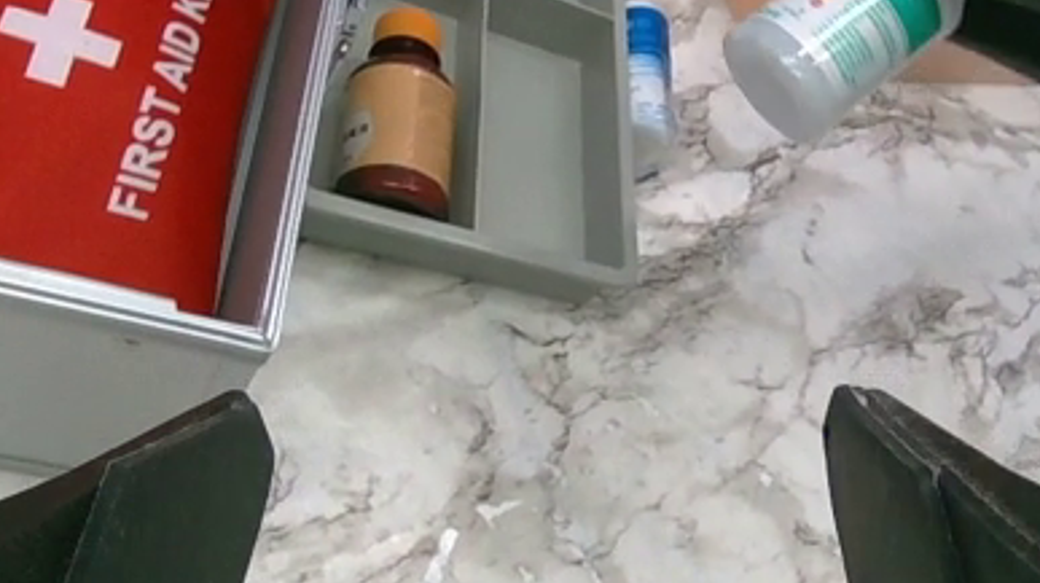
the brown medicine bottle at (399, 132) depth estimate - 39.2 cm.
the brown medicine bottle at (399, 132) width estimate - 4.1 cm.
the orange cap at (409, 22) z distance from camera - 43.1 cm.
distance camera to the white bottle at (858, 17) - 31.7 cm.
